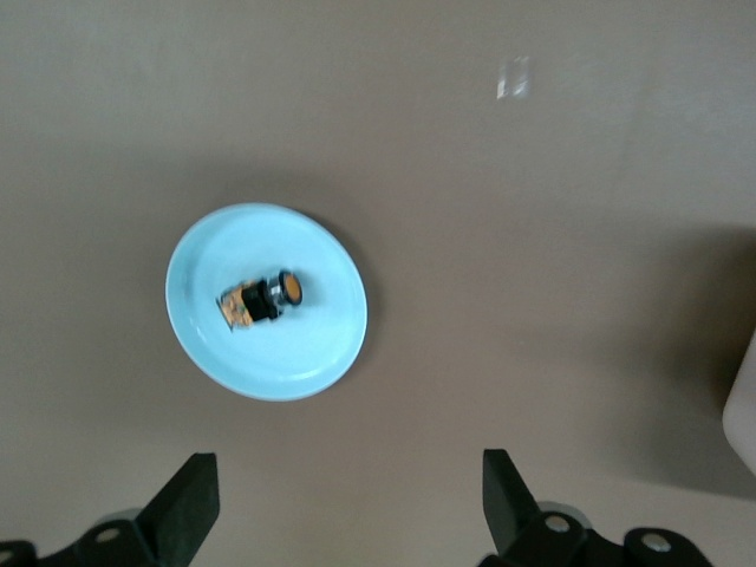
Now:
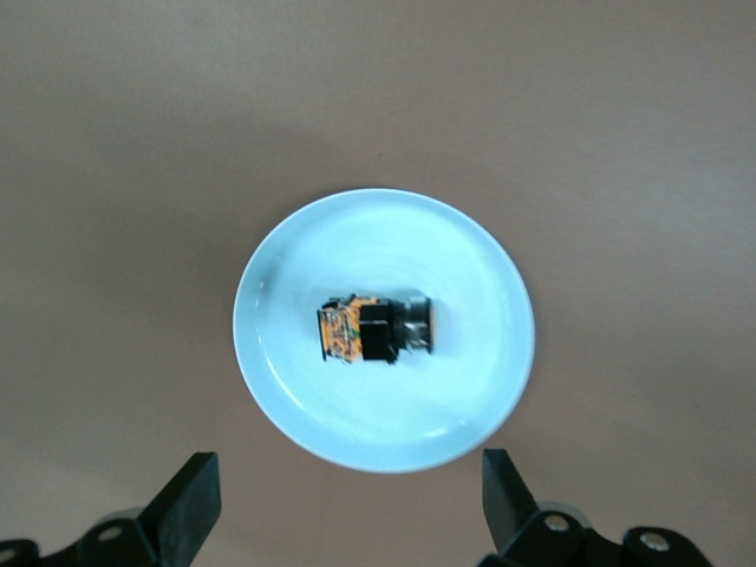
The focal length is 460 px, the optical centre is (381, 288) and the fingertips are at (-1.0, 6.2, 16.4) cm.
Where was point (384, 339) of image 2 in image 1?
[261, 306]
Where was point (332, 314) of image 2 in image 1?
[226, 300]
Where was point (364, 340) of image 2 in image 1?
[249, 310]
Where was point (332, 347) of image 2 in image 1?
[234, 321]
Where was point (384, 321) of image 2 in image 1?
[255, 294]
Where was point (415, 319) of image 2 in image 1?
[274, 286]
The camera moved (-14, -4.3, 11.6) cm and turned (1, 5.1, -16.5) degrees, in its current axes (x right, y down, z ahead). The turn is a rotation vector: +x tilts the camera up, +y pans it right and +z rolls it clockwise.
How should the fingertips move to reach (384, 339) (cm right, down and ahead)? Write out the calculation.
Same point in image 1: (261, 306)
Lens distortion: small
With the camera's turn undone = (261, 306) rotated by (-1, -5.1, 16.5) degrees = (215, 273)
Shift in x = 215 − 384 = -169 px
Pixels from centre = 215 − 381 = -166 px
Depth = (focal length × move right − pixels from centre × move ahead) ÷ shift = (460 × (-14) − (-166) × 11.6) ÷ (-169) = (-6440 − (-1925.6)) ÷ (-169) = -4514.4 ÷ (-169) = 26.7 cm
Right of the camera = (x − centre x) × depth ÷ focal length = (384 − 381) × 26.7 ÷ 460 = 0.2 cm
Down from the camera = (y − centre y) × depth ÷ focal length = (339 − 288) × 26.7 ÷ 460 = 3.0 cm
Offset = (right, down, depth) − fingertips = (0.2, 3.0, 26.7) − (-1.0, 6.2, 16.4) = (1.2, -3.2, 10.3) cm
Would closing now pinch that exact spot? no
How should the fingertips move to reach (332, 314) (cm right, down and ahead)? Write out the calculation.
Same point in image 1: (226, 300)
Lens distortion: small
With the camera's turn undone = (226, 300) rotated by (-1, -5.1, 16.5) degrees = (181, 256)
Shift in x = 181 − 332 = -151 px
Pixels from centre = 181 − 381 = -200 px
Depth = (focal length × move right − pixels from centre × move ahead) ÷ shift = (460 × (-14) − (-200) × 11.6) ÷ (-151) = (-6440 − (-2320)) ÷ (-151) = -4120 ÷ (-151) = 27.3 cm
Right of the camera = (x − centre x) × depth ÷ focal length = (332 − 381) × 27.3 ÷ 460 = -2.9 cm
Down from the camera = (y − centre y) × depth ÷ focal length = (314 − 288) × 27.3 ÷ 460 = 1.5 cm
Offset = (right, down, depth) − fingertips = (-2.9, 1.5, 27.3) − (-1.0, 6.2, 16.4) = (-1.9, -4.7, 10.9) cm
Would closing now pinch that exact spot? no
